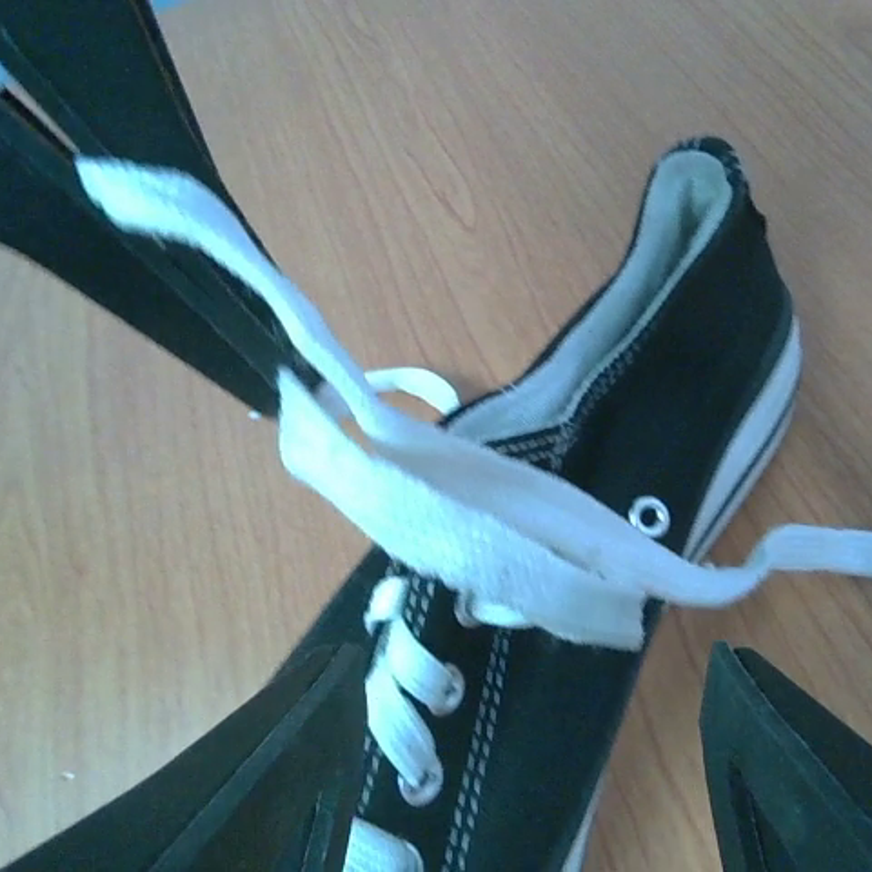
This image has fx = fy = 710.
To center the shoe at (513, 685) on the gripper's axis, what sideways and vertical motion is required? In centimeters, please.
Left 0.4 centimetres; down 3.7 centimetres
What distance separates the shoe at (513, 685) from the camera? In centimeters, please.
14.4 centimetres
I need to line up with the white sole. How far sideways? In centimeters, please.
Right 5.6 centimetres
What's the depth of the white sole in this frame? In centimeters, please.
18.1 centimetres
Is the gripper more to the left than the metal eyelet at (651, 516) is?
Yes
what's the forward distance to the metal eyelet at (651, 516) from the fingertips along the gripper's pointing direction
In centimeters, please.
6.3 centimetres
